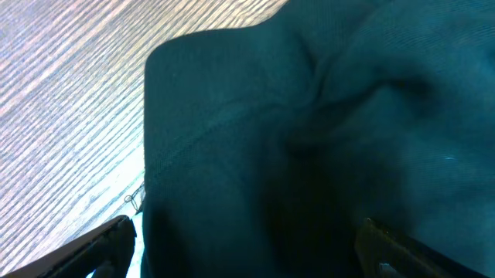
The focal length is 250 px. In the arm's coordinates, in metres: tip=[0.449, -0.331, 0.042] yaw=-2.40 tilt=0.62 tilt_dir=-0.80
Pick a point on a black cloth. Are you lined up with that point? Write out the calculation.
Black cloth: at (320, 109)
Spot straight below the gripper: (246, 220)
Gap right in the picture ≈ 0.039 m
Gap up in the picture ≈ 0.055 m
Picture right, in the arm's axes = (cos(yaw), sin(yaw)) = (cos(-2.40), sin(-2.40)) = (-0.737, -0.675)
Picture up, in the arm's axes = (-sin(yaw), cos(yaw)) = (0.675, -0.737)
Move = gap right × picture right + gap up × picture up = 0.039 × (-0.737, -0.675) + 0.055 × (0.675, -0.737) = (0.008, -0.067) m
New position = tip + move = (0.449, -0.331) + (0.008, -0.067) = (0.457, -0.398) m
Length of the move = √(0.008² + (-0.067)²) = 0.067 m
Lined up (within 0.02 m)? 0.067 ≥ 0.02, so no
